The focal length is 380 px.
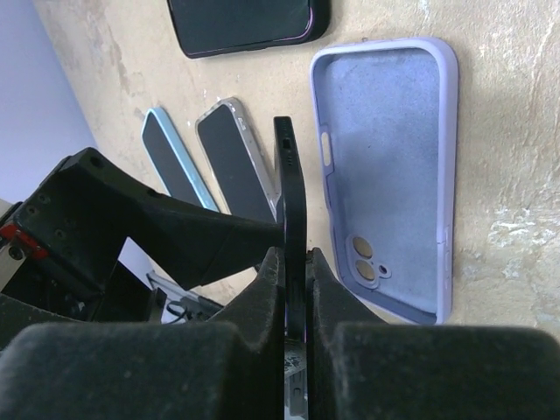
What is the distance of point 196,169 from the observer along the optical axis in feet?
1.28

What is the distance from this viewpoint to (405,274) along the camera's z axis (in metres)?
0.22

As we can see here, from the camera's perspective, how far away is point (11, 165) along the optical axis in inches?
25.67

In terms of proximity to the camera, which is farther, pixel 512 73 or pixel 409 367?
pixel 512 73

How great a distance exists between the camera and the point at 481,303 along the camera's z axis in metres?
0.18

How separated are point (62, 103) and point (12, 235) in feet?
2.04

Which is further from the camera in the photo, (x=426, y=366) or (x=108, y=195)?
(x=108, y=195)

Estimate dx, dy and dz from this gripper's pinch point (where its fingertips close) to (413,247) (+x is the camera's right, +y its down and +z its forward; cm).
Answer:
(6.6, 0.3, 5.4)

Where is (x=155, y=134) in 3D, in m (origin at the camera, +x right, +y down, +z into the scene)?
(-0.130, -0.079, 0.407)

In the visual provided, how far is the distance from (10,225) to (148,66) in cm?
26.6

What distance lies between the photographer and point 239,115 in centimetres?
27.6

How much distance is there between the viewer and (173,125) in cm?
39.1

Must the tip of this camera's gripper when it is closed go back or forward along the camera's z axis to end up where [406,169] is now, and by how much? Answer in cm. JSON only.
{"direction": "forward", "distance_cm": 3.7}

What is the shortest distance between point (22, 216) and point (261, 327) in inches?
5.43

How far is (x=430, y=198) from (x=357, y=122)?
54 millimetres

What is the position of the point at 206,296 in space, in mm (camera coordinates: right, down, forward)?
(-106, 124, 552)

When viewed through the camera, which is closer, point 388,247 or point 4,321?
point 4,321

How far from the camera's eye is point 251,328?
0.242 ft

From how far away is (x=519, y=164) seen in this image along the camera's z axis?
0.14m

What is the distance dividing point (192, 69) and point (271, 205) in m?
0.13

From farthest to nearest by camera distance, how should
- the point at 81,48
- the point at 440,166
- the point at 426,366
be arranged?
1. the point at 81,48
2. the point at 440,166
3. the point at 426,366

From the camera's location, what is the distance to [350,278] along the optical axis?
0.25m

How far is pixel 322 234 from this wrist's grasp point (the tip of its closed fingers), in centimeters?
11.9

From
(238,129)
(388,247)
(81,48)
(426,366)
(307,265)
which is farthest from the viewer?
(81,48)

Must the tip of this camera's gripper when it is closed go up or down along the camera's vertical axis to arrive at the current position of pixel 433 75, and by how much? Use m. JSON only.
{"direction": "up", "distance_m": 0.073}

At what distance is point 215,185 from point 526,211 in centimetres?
27.5

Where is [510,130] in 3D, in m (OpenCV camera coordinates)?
(0.089, -0.031, 0.142)
